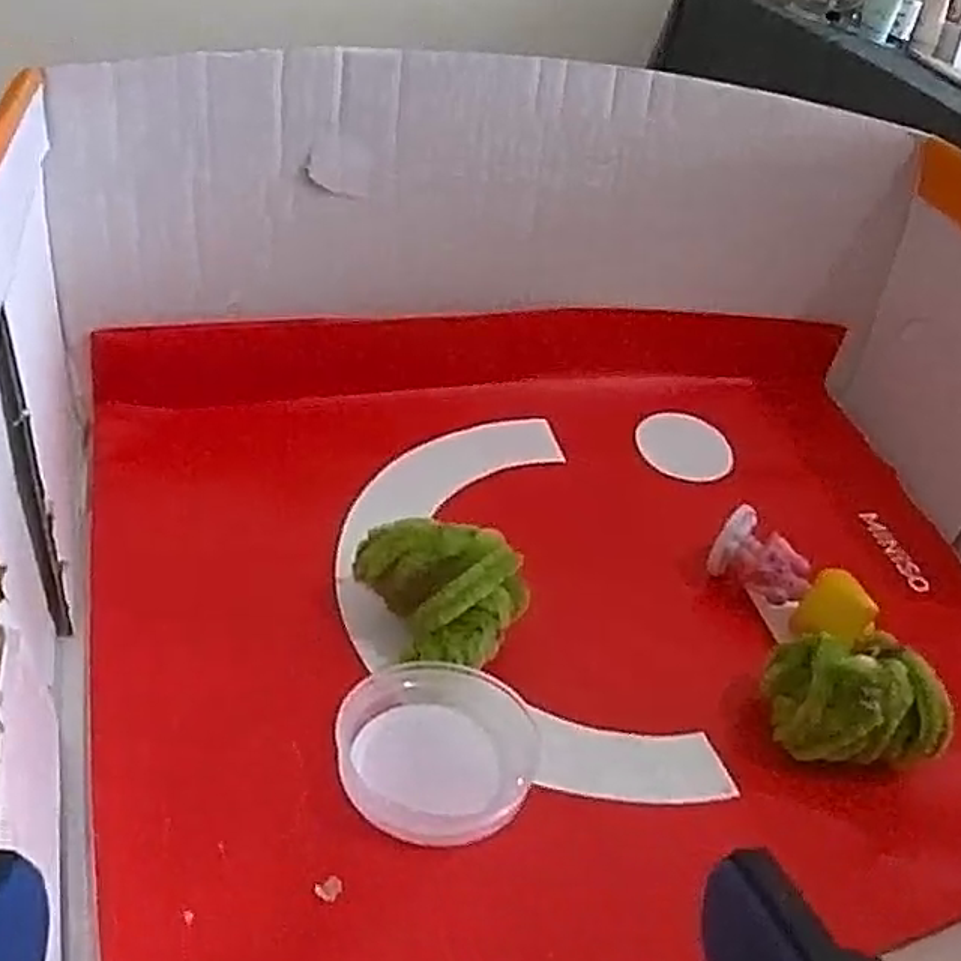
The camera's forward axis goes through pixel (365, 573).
Operator: What is the 3D position of the small plush charm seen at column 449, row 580 relative to the camera, given as x, y, z in centimeters with axes x right, y forward, z up?
Robot: (1.6, 20.0, 0.6)
